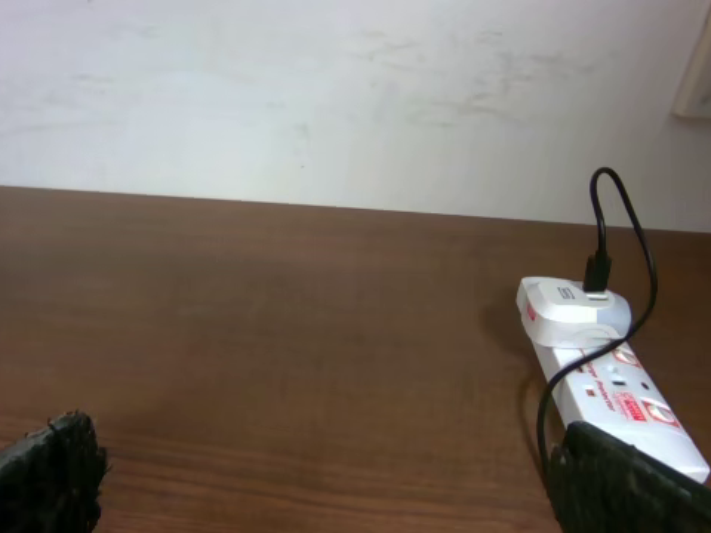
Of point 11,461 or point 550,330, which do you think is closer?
point 11,461

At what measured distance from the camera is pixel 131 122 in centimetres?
57.9

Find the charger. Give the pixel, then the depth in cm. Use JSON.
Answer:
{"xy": [575, 305], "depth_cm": 34.7}

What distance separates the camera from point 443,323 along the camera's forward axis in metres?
0.42

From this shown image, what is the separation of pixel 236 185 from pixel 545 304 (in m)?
0.41

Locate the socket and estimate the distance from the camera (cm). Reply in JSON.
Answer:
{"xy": [618, 407], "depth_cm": 30.7}

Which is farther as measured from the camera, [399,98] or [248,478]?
[399,98]

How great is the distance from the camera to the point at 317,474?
11.01 inches

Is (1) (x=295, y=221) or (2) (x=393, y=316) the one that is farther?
(1) (x=295, y=221)

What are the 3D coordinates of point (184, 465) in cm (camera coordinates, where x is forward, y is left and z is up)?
(27.8, 10.1, -11.7)

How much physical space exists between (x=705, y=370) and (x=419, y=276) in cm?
24.2

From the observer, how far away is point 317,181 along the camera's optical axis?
1.999 feet

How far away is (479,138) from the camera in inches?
22.67

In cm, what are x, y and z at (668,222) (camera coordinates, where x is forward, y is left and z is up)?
(62.0, -39.3, 5.5)

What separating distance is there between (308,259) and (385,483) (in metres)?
0.27

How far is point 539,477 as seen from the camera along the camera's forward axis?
11.37 inches

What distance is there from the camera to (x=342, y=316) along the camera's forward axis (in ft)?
1.37

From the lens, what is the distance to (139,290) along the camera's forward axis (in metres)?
0.43

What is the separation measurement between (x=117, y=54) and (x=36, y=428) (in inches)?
17.13
